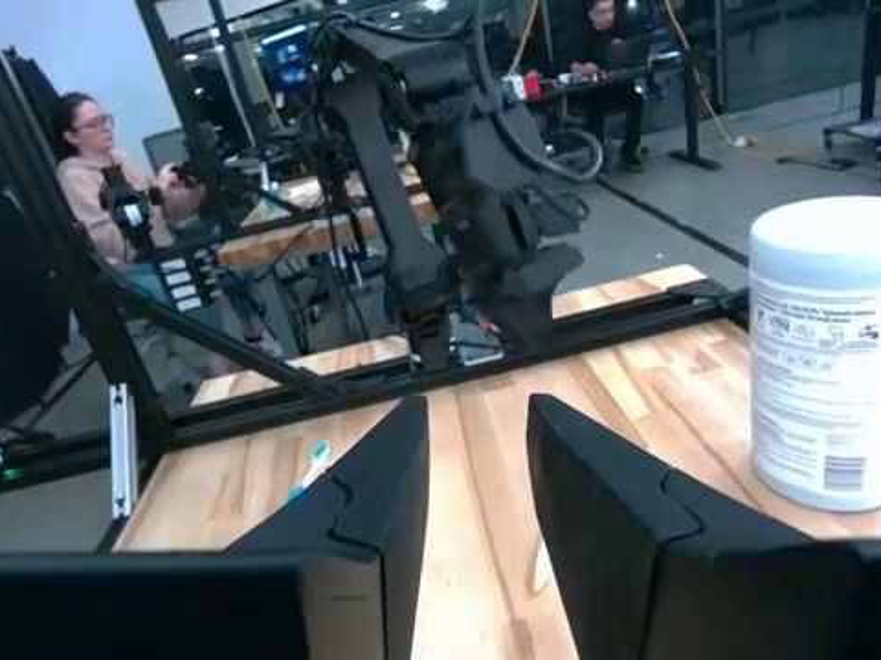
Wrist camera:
How far forward is the tall white container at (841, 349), measured from the fingertips along where the gripper points?
=> ~259 millimetres
How far must I translate sideways so my jaws align with the tall white container?
=> 256 millimetres right
